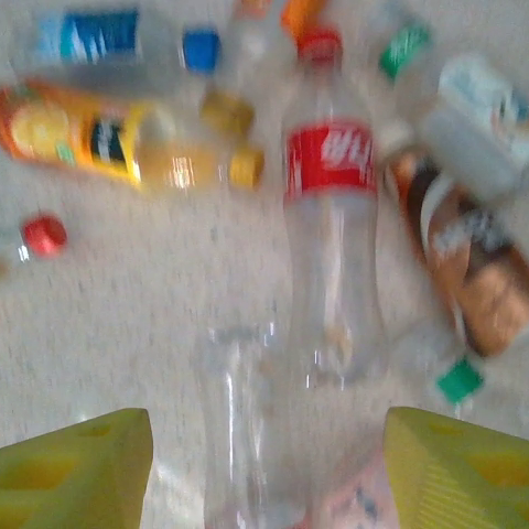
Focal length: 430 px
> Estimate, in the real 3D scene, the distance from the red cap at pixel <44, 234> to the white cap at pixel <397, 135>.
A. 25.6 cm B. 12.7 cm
A. 25.6 cm
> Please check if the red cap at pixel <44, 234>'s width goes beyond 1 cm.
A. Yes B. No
A. Yes
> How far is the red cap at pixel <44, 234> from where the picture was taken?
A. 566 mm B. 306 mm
B. 306 mm
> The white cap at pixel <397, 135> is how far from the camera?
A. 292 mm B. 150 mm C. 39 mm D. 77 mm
A. 292 mm
